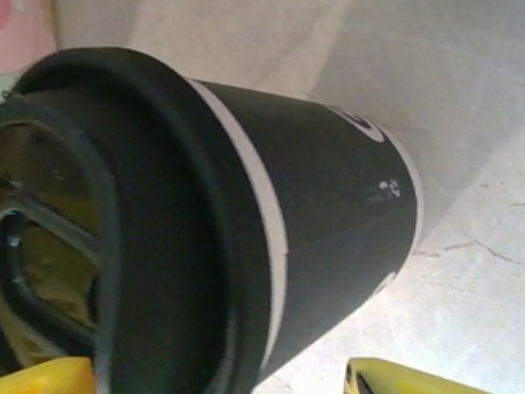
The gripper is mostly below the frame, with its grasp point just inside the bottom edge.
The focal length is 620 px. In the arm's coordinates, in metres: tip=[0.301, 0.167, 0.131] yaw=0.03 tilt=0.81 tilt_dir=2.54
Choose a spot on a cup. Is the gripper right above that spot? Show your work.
Cup: at (233, 235)
Where the gripper would land: (261, 369)
Gap right in the image: about -0.004 m
Gap up in the image: about 0.022 m
Image right, in the arm's axes = (cos(yaw), sin(yaw)) = (cos(0.03), sin(0.03)) = (1.000, 0.030)
Image up, in the arm's axes = (-sin(yaw), cos(yaw)) = (-0.030, 1.000)
Move = gap right * image right + gap up * image up = -0.004 * (1.000, 0.030) + 0.022 * (-0.030, 1.000) = (-0.005, 0.022) m
New position = tip + move = (0.301, 0.167) + (-0.005, 0.022) = (0.296, 0.189) m
Length of the move = sqrt((-0.005)^2 + 0.022^2) = 0.023 m
Lined up (within 0.02 m)? 0.023 >= 0.02, so no
